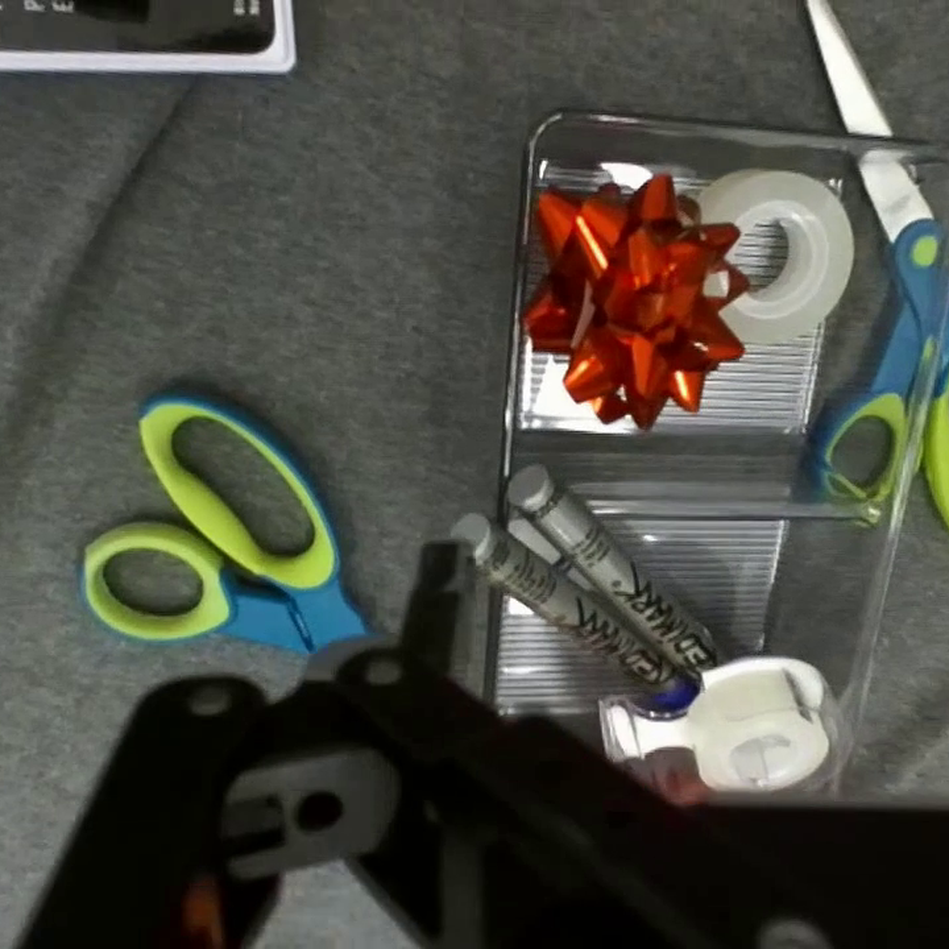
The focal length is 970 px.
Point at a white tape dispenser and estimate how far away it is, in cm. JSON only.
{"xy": [765, 726], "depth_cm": 32.1}
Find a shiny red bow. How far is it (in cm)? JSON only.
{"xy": [641, 305], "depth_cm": 24.6}
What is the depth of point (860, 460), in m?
0.350
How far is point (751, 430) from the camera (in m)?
0.343
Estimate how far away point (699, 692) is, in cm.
32.8
